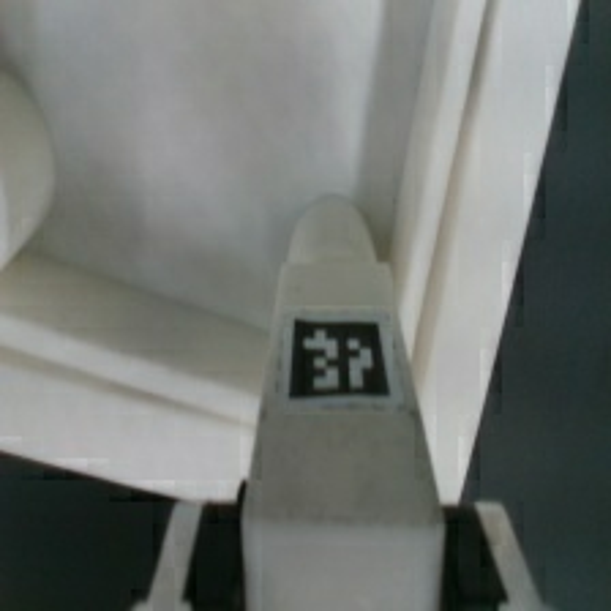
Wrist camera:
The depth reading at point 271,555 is 2.5 in.
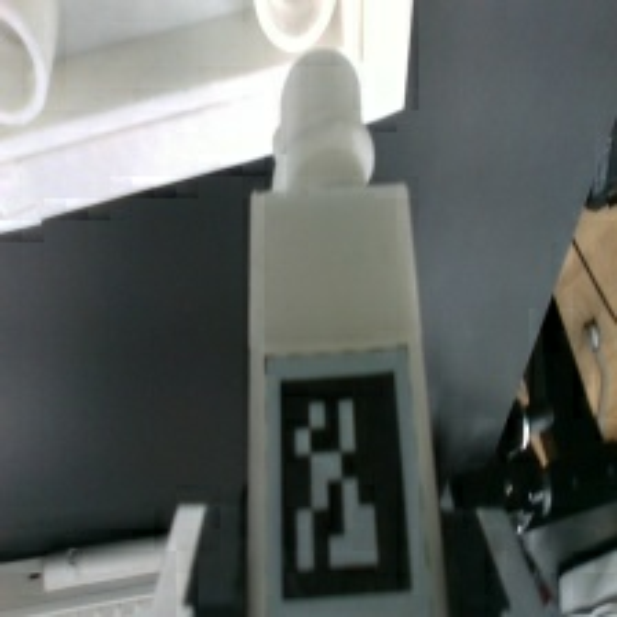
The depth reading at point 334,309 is 3.1 in.
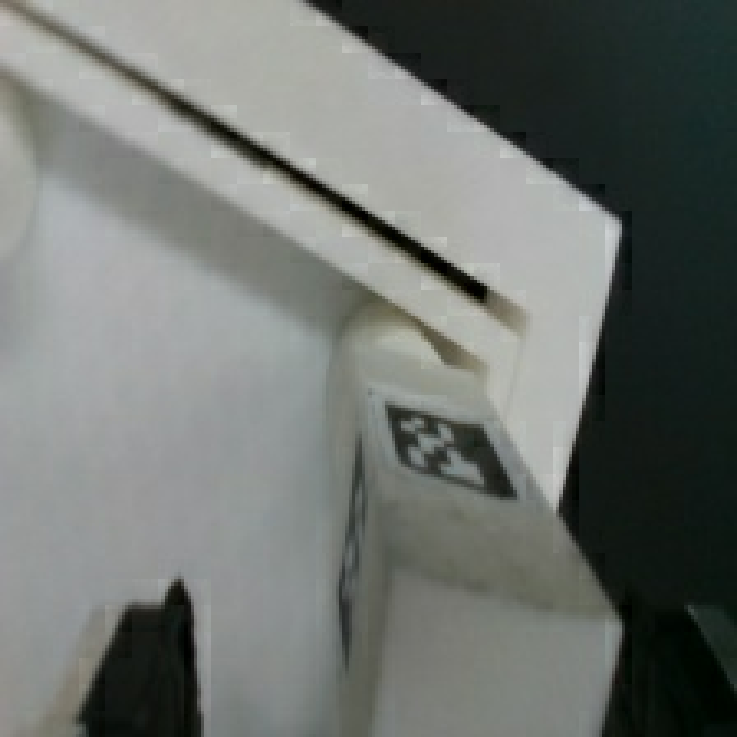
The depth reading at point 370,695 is 2.7 in.
